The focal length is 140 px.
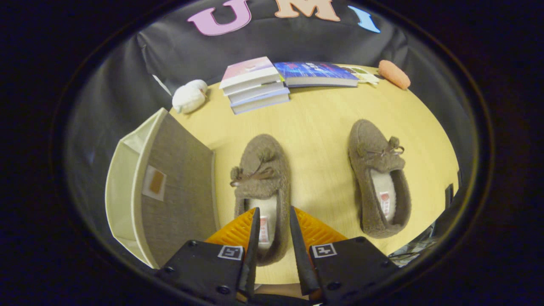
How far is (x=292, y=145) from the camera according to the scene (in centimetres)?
29.7

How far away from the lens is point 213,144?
342 mm

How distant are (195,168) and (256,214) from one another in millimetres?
175

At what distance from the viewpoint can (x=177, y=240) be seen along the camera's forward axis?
11.5 cm

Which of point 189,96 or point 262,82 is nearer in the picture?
point 262,82

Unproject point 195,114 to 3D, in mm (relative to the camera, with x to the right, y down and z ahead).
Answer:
(-302, -190, 430)

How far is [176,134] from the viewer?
18.8 cm

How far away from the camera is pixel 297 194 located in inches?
9.64

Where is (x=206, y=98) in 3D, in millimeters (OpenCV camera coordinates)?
(-292, -287, 475)

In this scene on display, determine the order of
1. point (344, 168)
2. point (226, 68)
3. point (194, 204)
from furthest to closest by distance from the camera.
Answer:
point (226, 68), point (344, 168), point (194, 204)

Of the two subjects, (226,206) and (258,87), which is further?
(258,87)

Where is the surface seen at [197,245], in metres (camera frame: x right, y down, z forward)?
(-0.050, 0.063, 0.061)

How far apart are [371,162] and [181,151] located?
30.6 cm

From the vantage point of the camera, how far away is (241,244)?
0.08m

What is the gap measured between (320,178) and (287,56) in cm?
78.2

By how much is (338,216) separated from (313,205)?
0.05 m

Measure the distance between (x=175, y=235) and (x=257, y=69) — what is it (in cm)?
48.5

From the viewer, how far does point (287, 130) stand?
0.32 meters

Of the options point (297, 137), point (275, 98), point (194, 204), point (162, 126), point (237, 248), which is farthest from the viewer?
point (275, 98)

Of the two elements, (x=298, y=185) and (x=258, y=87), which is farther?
(x=258, y=87)

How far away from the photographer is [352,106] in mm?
325

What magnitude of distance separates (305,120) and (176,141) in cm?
28.5

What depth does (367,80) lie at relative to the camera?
384 mm
